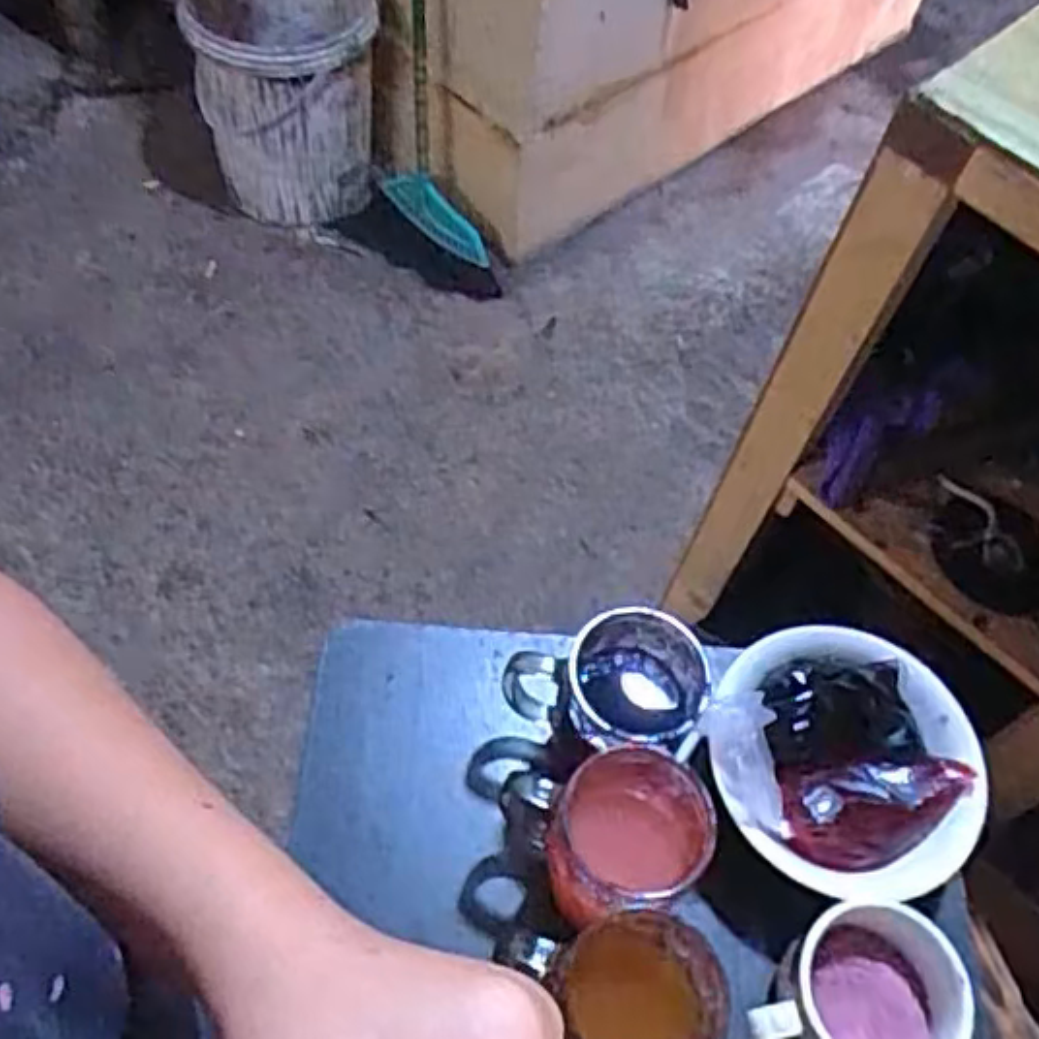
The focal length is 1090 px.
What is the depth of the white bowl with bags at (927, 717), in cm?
62.5
